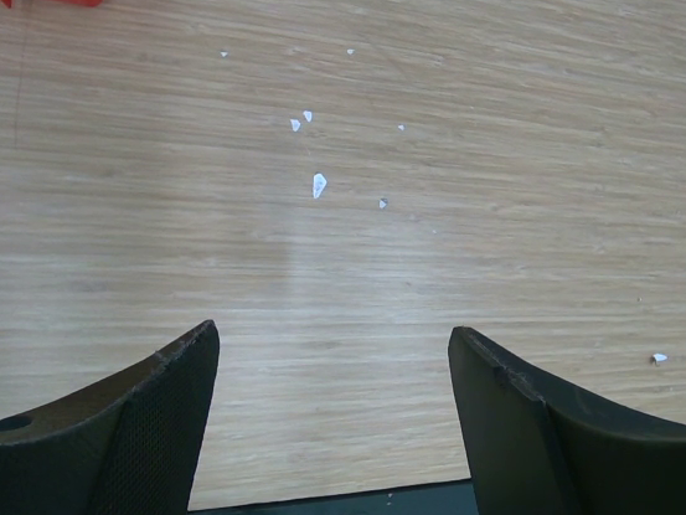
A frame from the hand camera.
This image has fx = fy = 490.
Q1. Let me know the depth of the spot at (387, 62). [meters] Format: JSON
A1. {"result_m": 0.331}

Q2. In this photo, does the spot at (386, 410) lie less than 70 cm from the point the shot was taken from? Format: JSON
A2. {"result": true}

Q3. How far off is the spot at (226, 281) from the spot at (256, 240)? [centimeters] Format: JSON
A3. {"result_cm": 3.3}

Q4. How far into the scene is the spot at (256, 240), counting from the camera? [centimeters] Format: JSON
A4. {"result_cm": 31.7}

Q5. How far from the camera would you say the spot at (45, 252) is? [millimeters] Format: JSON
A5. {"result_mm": 283}

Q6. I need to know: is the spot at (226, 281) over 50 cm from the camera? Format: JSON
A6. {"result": false}

